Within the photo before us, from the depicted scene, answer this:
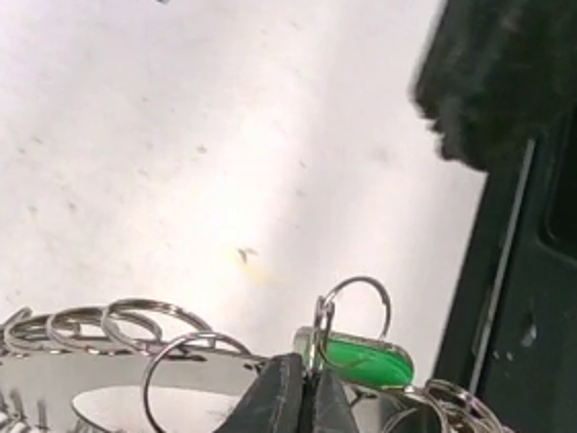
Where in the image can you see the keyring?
(48, 386)

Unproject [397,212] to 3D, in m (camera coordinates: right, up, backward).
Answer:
(0.058, 0.002, -0.428)

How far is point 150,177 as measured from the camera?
407mm

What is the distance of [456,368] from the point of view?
0.395m

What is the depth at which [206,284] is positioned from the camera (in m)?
0.387

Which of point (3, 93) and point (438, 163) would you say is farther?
point (438, 163)

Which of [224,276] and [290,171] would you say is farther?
[290,171]

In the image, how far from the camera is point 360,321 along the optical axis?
0.395m

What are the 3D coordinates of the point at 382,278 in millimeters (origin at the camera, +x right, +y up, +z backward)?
(48, -32, -409)

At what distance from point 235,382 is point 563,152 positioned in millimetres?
355

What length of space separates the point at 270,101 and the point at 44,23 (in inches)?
4.86

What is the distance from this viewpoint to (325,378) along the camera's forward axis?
0.131m

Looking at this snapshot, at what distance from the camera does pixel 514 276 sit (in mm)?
426

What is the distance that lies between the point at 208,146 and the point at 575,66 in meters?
0.345

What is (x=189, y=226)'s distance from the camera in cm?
39.9

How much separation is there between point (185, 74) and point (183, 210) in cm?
8.1

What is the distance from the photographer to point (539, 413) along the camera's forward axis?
391 mm

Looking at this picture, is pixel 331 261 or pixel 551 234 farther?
pixel 551 234
